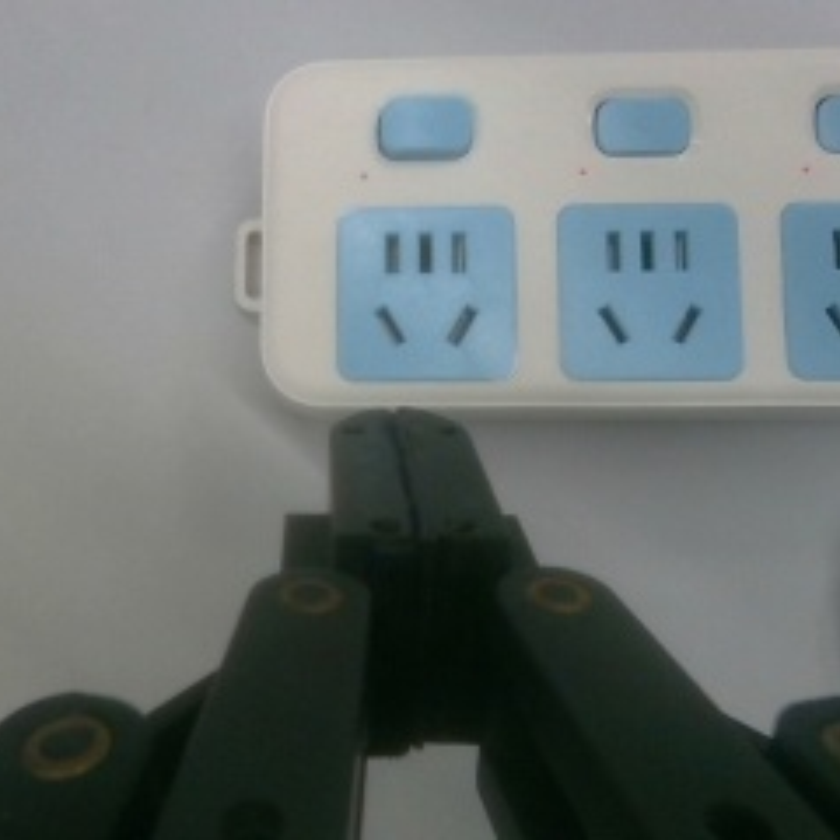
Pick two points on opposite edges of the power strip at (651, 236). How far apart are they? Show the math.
Actual size ≈ 7.0 cm
Opposite edges: (651, 57), (651, 411)
Apparent size = 411 - 57 = 354 px
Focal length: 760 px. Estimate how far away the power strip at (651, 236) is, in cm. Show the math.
Distance from the camera = focal length · actual size / apparent size = 760 · 7.0 / 354 = 15.0 cm
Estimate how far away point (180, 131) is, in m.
0.18
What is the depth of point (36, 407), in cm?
18.0
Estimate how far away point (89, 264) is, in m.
0.18
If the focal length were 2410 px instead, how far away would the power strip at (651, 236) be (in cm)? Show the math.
Distance from the camera = focal length · actual size / apparent size = 2410 · 7.0 / 354 = 47.7 cm
